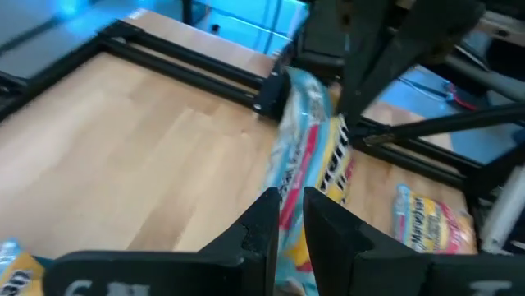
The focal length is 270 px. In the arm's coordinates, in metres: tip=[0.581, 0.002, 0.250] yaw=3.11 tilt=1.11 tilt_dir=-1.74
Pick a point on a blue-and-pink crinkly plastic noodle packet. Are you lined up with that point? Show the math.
Blue-and-pink crinkly plastic noodle packet: pixel (308, 164)
Going straight down, the gripper lands: below the picture
Gap right in the picture ≈ 0.015 m
Gap up in the picture ≈ 0.028 m
Picture right, in the arm's axes = (cos(yaw), sin(yaw)) = (cos(3.11), sin(3.11)) = (-1.000, 0.032)
Picture up, in the arm's axes = (-sin(yaw), cos(yaw)) = (-0.032, -1.000)
Move = gap right * picture right + gap up * picture up = 0.015 * (-1.000, 0.032) + 0.028 * (-0.032, -1.000) = (-0.016, -0.028) m
Target = tip + move = (0.581, 0.002) + (-0.016, -0.028) = (0.565, -0.026) m
Distance to move = sqrt((-0.016)^2 + (-0.028)^2) = 0.032 m
Lined up (within 0.02 m)? 0.032 >= 0.02, so no
